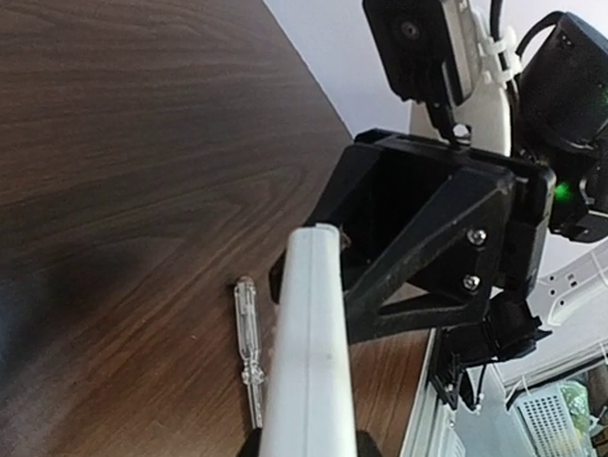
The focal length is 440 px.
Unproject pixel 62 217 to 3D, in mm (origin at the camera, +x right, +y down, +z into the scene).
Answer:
(-129, -6, 210)

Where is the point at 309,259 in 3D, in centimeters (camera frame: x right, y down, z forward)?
(0.1, 0.9, 12.6)

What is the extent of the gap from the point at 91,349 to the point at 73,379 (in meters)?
0.019

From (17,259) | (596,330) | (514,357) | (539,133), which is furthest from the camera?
(596,330)

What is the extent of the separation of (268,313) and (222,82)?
0.243 m

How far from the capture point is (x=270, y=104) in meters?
0.496

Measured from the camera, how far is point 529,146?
0.217 metres

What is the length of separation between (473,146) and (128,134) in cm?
22.1

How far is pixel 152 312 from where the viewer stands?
23.3 centimetres

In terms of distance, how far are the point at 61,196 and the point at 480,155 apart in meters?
0.214

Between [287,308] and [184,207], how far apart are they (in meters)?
0.210

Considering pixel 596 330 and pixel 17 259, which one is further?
pixel 596 330

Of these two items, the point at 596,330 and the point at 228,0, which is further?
the point at 596,330

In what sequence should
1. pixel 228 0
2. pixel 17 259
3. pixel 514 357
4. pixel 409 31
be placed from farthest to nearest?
pixel 228 0 > pixel 514 357 > pixel 17 259 > pixel 409 31

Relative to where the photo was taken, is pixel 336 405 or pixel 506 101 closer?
pixel 336 405

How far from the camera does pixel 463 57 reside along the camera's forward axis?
0.148m

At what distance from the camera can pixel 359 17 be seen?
0.682 metres

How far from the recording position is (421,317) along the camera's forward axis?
0.522ft

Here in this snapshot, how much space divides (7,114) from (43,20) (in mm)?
101

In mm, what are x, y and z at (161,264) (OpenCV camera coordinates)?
(-87, 22, 256)

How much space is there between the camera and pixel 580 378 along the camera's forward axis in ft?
2.562

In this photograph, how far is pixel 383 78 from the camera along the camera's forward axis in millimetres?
696

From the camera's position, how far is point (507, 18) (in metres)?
0.597
